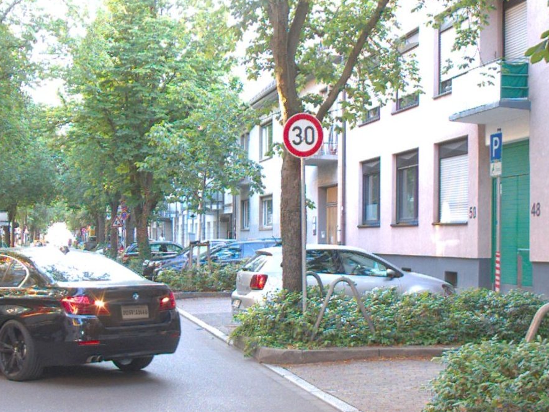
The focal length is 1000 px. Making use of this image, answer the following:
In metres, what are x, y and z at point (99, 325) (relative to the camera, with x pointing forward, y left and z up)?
(10.53, 1.86, -1.21)

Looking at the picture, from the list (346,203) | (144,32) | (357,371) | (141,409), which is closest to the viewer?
(141,409)

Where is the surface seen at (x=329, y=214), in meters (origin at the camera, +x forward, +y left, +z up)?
(36.94, -1.98, -0.33)

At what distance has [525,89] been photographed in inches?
807

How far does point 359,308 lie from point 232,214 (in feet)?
149

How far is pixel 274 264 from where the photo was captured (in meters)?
16.6

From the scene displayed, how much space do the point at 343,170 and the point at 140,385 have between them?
23173 millimetres

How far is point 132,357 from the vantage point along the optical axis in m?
11.0

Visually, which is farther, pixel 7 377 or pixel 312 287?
pixel 312 287

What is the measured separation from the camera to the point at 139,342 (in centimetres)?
1081

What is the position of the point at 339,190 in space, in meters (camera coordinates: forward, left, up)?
(33.88, -2.16, 0.49)

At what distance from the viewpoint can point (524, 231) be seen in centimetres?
2149

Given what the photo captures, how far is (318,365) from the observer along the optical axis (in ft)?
41.8

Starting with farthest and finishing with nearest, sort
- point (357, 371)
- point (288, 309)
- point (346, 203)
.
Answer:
point (346, 203) > point (288, 309) > point (357, 371)

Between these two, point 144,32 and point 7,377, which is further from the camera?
point 144,32

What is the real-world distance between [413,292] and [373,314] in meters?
1.81

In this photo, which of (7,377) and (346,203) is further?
(346,203)

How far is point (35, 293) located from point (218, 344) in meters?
5.24

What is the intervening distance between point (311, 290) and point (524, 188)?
805cm

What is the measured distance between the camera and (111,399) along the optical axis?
985 centimetres

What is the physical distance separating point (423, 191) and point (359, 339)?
43.1 ft

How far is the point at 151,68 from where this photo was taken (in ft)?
119

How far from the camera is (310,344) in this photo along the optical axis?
1347cm
